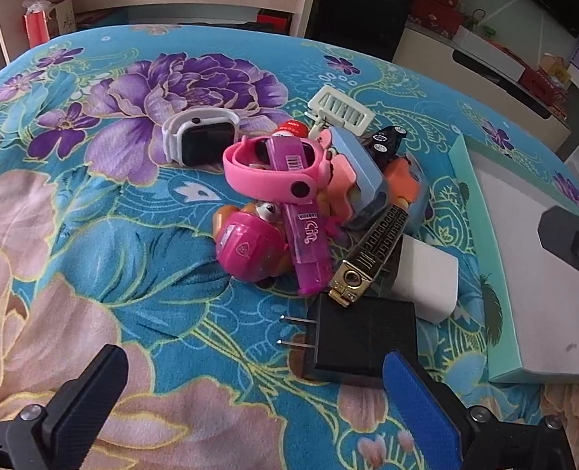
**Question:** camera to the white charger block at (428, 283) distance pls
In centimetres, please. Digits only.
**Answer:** 15.9

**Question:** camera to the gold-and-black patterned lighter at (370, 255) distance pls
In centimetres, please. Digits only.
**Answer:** 13.5

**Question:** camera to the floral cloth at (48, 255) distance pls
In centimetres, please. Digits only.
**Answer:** 13.6

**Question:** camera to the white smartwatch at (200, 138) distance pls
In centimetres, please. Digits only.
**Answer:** 18.7

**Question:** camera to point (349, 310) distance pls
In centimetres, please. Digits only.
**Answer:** 13.7

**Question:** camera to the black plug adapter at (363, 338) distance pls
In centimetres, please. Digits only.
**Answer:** 13.0

